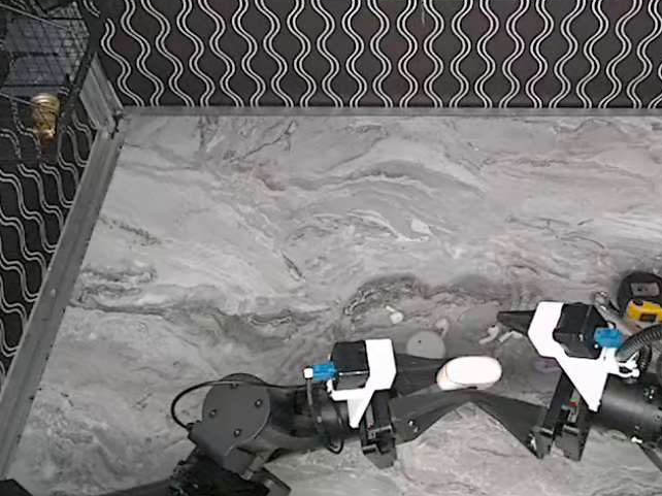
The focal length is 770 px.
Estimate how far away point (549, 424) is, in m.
0.58
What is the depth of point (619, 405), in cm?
59.1
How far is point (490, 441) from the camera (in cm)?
90.0
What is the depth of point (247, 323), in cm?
99.4
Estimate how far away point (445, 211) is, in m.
1.11
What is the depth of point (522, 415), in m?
0.59
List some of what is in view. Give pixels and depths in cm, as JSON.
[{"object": "brass object in basket", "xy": [41, 102], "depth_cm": 83.8}]
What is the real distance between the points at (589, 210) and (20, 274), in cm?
78.9
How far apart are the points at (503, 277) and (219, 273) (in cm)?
38.5
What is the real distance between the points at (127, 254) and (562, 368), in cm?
72.2
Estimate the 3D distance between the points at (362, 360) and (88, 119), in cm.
84.9
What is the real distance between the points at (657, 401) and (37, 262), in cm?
87.6
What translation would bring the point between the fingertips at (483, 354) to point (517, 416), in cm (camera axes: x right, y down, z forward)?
2.2, 3.5, -6.2
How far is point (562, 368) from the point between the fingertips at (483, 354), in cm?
10.6
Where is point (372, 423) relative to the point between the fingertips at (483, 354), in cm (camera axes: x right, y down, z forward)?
-9.3, 5.6, -1.1
